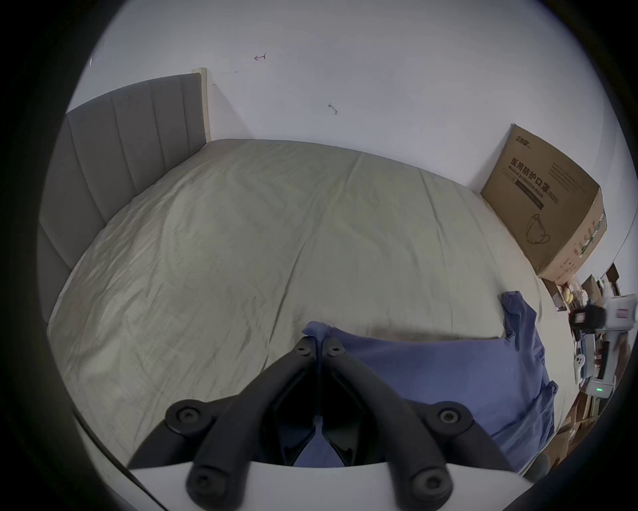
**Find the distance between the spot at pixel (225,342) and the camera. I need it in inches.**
7.8

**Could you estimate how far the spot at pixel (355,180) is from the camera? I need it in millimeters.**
518

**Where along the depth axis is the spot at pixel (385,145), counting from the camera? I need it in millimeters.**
731

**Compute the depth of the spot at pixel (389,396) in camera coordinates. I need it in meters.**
0.054

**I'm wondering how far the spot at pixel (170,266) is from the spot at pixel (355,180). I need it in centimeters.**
50.4

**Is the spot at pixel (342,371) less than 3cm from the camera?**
no

